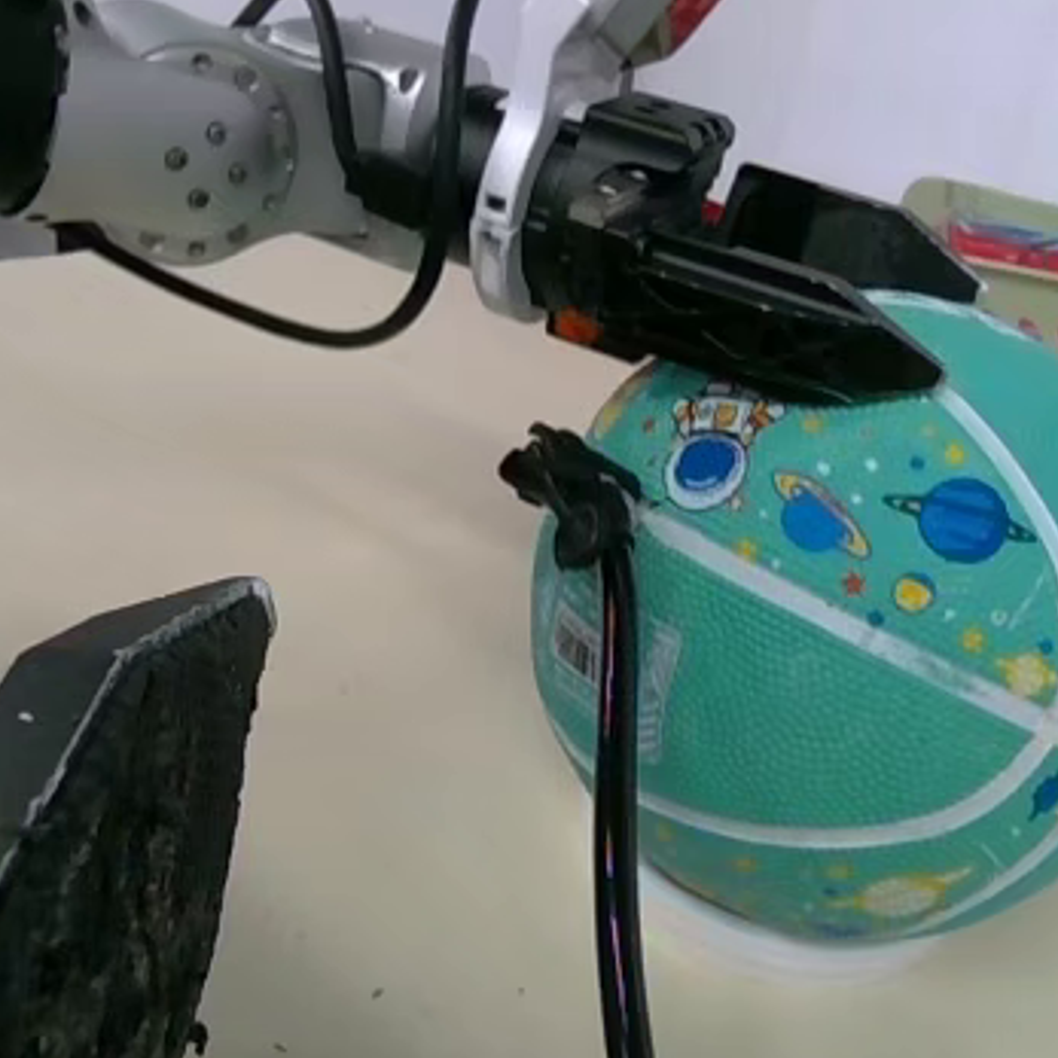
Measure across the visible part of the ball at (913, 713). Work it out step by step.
Actual size ≈ 13.1 cm
Endpoints: (875, 402), (941, 932)
Size in pixels = √((941 - 875)² + (932 - 402)²) = 534 px
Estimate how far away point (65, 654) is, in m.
0.07
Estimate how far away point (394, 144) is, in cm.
30.8
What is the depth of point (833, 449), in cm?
27.0
